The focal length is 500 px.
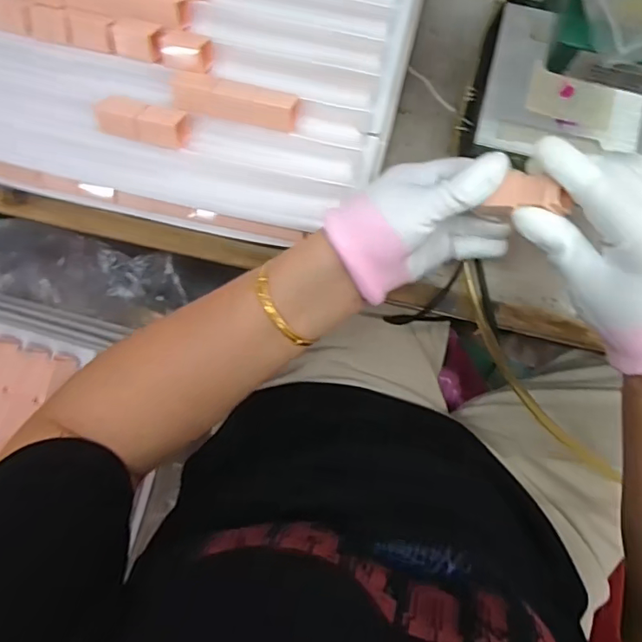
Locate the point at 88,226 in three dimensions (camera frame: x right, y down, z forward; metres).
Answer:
(-0.191, -0.086, 0.447)

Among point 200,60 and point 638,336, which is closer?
point 638,336

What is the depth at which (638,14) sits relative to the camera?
0.187 metres

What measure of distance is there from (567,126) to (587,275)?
0.163m

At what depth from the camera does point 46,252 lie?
2.167 ft

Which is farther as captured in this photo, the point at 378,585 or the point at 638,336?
the point at 378,585

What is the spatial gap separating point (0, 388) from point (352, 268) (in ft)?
1.241

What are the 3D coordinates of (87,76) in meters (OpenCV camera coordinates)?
(-0.176, -0.191, 0.385)

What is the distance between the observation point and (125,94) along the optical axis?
1.240 feet

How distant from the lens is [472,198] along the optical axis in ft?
0.908

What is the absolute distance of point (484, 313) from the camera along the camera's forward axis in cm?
38.4

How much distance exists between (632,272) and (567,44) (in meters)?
0.122

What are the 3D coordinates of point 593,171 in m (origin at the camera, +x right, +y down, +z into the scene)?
(0.142, -0.077, 0.234)

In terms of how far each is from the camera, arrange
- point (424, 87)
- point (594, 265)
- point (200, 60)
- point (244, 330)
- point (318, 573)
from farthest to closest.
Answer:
point (424, 87)
point (200, 60)
point (244, 330)
point (318, 573)
point (594, 265)

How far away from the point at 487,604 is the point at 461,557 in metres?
0.031

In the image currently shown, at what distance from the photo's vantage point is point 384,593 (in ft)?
0.936

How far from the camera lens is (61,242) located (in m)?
0.645

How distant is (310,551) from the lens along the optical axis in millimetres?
282

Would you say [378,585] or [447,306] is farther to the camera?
[447,306]

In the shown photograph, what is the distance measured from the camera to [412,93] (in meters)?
0.409

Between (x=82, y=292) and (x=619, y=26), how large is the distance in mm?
639

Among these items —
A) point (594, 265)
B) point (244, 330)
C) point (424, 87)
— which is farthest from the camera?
point (424, 87)

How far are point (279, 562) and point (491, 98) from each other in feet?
1.098
